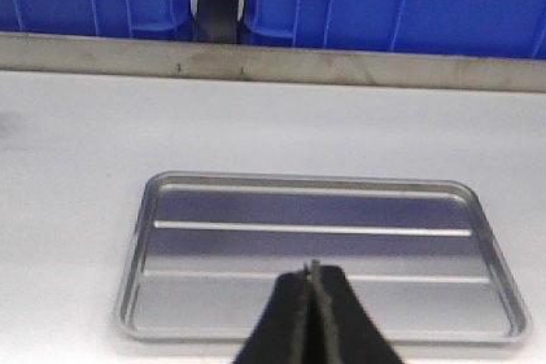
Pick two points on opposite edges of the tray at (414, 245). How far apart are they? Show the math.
Physical span ≈ 23.4 cm
Opposite edges: (131, 255), (507, 268)
Span in pixels = √((507 − 131)² + (268 − 255)²) = 376 px
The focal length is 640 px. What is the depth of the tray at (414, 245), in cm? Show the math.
Depth = focal length × physical span / span in pixels = 640 × 23.4 / 376 = 39.8 cm
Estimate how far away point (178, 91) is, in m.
0.568
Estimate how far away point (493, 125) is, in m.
0.564
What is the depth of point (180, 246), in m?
0.405
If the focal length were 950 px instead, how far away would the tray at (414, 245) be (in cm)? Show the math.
Depth = focal length × physical span / span in pixels = 950 × 23.4 / 376 = 59.1 cm
